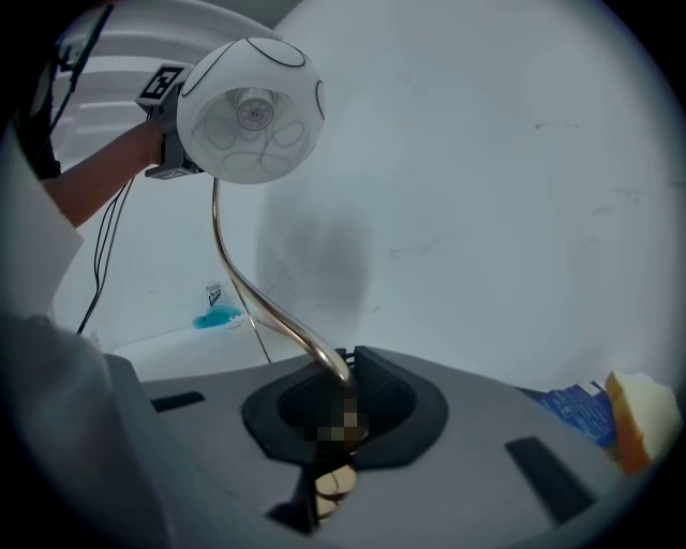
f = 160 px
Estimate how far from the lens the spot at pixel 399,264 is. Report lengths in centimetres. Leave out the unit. 20.7
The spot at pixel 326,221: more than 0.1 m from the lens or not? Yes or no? Yes
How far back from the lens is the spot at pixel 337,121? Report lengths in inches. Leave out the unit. 9.1
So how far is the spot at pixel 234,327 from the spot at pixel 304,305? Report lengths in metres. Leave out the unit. 0.359
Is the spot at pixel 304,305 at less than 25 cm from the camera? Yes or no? No
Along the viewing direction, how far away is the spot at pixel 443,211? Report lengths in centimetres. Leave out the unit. 16.6
